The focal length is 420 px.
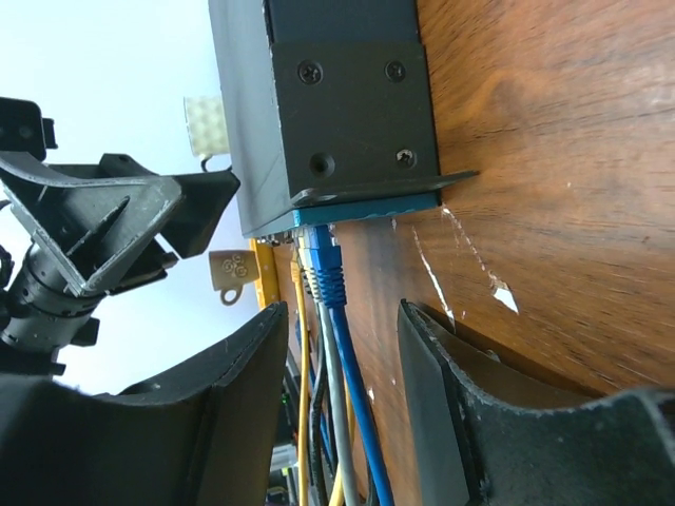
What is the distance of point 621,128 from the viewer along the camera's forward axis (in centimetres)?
6.3

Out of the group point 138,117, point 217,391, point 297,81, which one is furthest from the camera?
point 138,117

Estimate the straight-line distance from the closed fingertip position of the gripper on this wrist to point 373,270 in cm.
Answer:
4.2

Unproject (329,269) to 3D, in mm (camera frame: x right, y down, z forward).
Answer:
(-6, 3, 147)

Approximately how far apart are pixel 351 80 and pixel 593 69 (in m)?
0.060

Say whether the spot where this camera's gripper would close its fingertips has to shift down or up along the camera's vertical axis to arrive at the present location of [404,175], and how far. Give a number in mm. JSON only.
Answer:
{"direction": "up", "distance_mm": 41}

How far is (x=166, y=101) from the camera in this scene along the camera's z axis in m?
0.708

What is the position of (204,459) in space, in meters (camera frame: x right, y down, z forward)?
(-0.022, 0.031, 0.064)

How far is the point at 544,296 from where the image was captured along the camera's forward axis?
0.085 m

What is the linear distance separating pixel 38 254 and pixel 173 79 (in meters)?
0.544

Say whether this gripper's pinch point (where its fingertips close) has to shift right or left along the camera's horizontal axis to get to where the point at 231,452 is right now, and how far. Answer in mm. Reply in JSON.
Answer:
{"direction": "left", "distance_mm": 20}

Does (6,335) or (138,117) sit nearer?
(6,335)

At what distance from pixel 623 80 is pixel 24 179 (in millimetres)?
289

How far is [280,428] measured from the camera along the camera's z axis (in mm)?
537

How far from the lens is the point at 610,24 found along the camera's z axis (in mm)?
62

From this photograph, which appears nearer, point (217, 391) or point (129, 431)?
point (129, 431)

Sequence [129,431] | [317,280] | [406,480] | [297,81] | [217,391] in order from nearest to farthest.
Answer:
[129,431], [217,391], [297,81], [317,280], [406,480]

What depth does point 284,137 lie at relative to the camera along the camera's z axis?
105mm

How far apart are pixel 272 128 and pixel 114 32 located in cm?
74.0

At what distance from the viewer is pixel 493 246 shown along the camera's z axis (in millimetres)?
99

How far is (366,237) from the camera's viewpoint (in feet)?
0.623

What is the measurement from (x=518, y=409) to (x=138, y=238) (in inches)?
9.02

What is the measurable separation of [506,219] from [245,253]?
624mm

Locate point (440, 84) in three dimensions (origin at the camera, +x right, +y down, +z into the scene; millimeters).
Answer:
(25, -47, 111)

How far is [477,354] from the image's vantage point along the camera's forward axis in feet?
0.306

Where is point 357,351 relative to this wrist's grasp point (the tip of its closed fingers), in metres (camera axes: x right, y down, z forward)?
(0.008, 0.034, 0.085)

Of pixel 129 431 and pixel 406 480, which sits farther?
pixel 406 480
